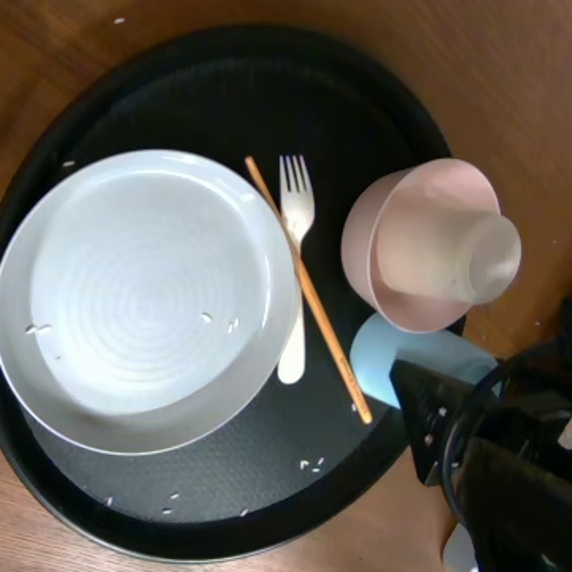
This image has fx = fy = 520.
Query: gripper pushed 20 inches where it points... still short of the plate at (146, 296)?
Result: No
Query: If the end effector should aim straight at the black tray at (267, 92), what in-plane move is needed? Measure in inches. Reply in plain English.
Result: 1.3 inches to the right and 1.5 inches up should do it.
Query: How far forward along the gripper's pointing direction does the black tray at (267, 92) sit relative to the gripper's fingertips? Measure in inches. Reply in plain English.
Result: 10.9 inches forward.
Query: The plate at (146, 296), relative to the gripper: left side or right side? Reply in plain English.
Result: Going by the photo, left.
